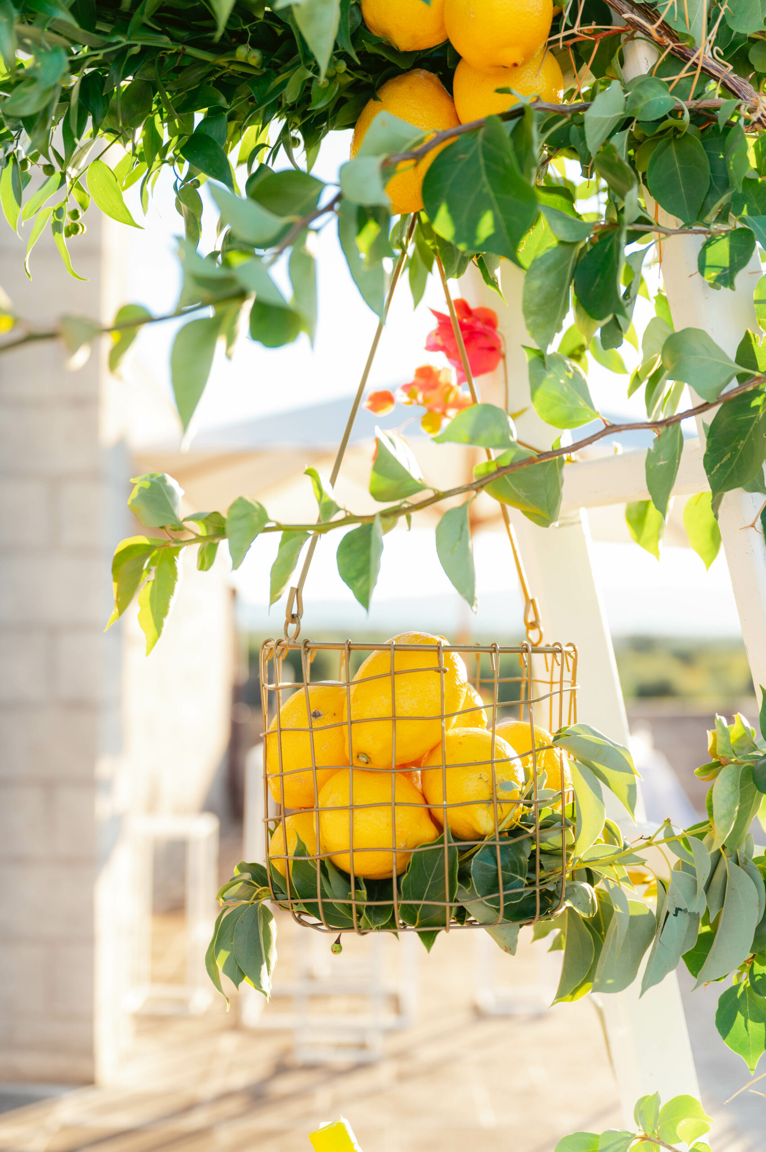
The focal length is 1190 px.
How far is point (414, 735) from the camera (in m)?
0.727
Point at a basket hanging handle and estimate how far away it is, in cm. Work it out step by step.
Pixel: (343, 443)
Endpoints: (284, 637), (416, 212)
Apparent size = √((416 − 284)² + (637 − 212)²) = 445 px
Physical size ≈ 29.2 cm
Depth = focal length × physical size ÷ apparent size = 1190 × 29.2 ÷ 445 = 78.1 cm
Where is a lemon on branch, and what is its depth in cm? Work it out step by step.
Pixel: (418, 112)
Endpoints: (401, 211), (416, 68)
Apparent size = √((416 − 401)² + (211 − 68)²) = 144 px
Physical size ≈ 8.9 cm
Depth = focal length × physical size ÷ apparent size = 1190 × 8.9 ÷ 144 = 73.5 cm
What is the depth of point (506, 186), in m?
0.597
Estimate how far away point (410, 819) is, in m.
0.717
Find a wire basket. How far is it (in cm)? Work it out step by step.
Pixel: (426, 801)
Endpoints: (265, 773), (571, 792)
Apparent size = √((571 − 265)² + (792 − 773)²) = 307 px
Physical size ≈ 18.8 cm
Depth = focal length × physical size ÷ apparent size = 1190 × 18.8 ÷ 307 = 72.9 cm
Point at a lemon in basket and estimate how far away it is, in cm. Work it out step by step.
Pixel: (402, 702)
Endpoints: (355, 767), (442, 637)
Apparent size = √((442 − 355)² + (767 − 637)²) = 156 px
Physical size ≈ 9.6 cm
Depth = focal length × physical size ÷ apparent size = 1190 × 9.6 ÷ 156 = 73.2 cm
